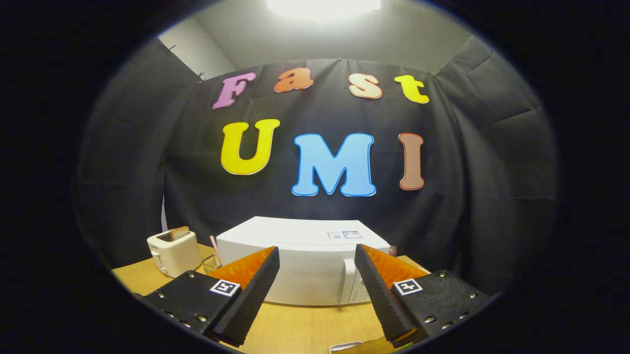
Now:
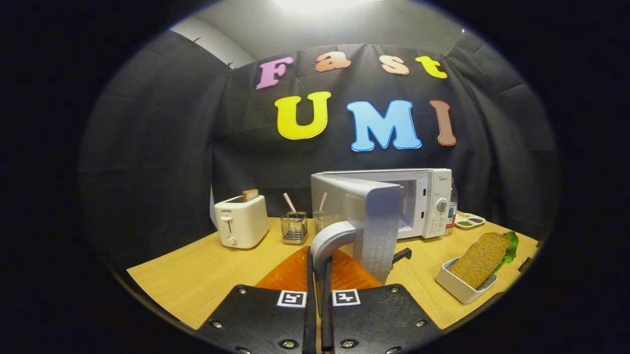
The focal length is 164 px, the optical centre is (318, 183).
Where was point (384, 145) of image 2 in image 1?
[330, 191]
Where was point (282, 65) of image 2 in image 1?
[242, 82]
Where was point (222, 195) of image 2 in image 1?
[171, 217]
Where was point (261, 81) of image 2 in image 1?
[219, 100]
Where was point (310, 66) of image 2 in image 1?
[271, 85]
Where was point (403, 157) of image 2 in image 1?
[351, 205]
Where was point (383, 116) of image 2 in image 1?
[334, 154]
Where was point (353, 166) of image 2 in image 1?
[291, 213]
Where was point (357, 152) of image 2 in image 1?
[297, 196]
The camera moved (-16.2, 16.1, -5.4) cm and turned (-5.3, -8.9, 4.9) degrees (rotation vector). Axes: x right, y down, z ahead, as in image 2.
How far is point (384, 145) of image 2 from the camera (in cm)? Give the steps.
Same point in image 1: (330, 191)
Lens distortion: too large to triangulate
Estimated depth: about 69.5 cm
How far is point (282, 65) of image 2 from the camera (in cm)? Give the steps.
Same point in image 1: (242, 82)
Lens distortion: too large to triangulate
Estimated depth: about 84.2 cm
